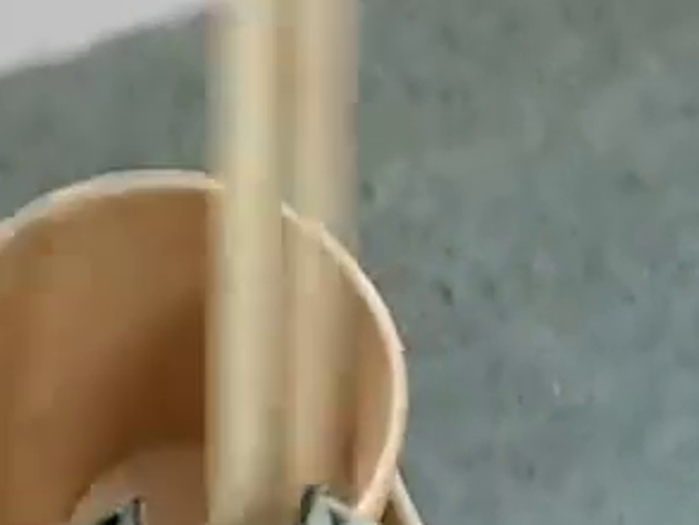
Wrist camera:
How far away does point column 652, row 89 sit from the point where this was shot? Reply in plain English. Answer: The depth is 48.2 centimetres.
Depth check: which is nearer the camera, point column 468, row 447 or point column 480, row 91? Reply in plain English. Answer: It's point column 468, row 447.
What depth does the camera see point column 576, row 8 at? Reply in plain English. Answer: About 50.6 centimetres from the camera.
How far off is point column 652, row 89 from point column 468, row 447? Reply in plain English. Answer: Around 19.4 centimetres.
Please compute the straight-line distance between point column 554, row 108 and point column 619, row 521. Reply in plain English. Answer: Approximately 18.0 centimetres.
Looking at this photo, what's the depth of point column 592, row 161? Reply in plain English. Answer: That's 45.4 centimetres.
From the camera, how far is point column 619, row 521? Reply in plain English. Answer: It's about 36.2 centimetres away.
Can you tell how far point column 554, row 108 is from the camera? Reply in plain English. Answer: Close to 46.8 centimetres.
